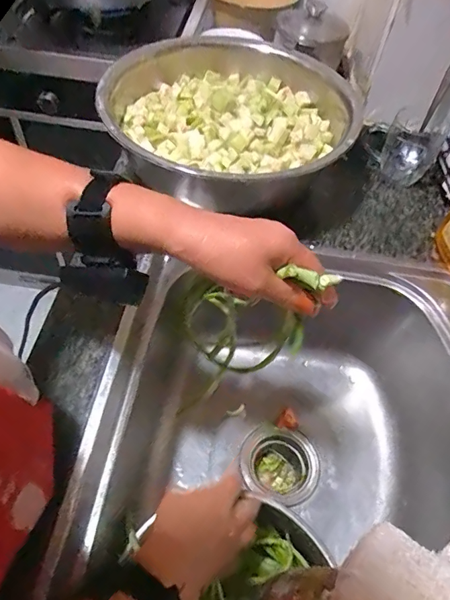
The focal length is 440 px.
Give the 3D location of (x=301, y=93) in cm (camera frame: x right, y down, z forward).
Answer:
(11.1, -30.1, 64.1)

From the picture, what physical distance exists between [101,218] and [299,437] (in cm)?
43.3

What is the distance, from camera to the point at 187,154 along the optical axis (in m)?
0.567

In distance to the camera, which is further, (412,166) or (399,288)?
(412,166)

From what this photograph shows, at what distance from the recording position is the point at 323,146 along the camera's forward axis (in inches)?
23.05

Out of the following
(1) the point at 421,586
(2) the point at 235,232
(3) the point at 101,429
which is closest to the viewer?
(1) the point at 421,586

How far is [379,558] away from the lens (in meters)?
0.187

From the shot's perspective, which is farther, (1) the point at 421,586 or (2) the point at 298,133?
(2) the point at 298,133

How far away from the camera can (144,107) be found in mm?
606

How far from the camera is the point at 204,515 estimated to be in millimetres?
409

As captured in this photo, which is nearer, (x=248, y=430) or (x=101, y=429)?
(x=101, y=429)

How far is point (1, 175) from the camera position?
336 mm

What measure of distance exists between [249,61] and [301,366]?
47.0 centimetres

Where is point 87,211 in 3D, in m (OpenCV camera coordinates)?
(-0.104, -0.067, 0.333)

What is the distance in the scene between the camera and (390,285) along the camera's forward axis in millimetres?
567

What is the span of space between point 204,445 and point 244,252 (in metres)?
0.371

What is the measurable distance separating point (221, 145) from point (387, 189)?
26.1 cm

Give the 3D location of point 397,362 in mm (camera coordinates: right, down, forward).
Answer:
(245, 89, 623)

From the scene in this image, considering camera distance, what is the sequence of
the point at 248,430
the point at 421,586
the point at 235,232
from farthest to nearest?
the point at 248,430 > the point at 235,232 > the point at 421,586

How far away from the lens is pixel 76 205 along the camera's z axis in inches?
13.13

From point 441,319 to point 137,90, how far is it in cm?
51.9

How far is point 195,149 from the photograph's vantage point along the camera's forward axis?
56.6cm

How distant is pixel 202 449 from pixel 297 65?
22.10 inches
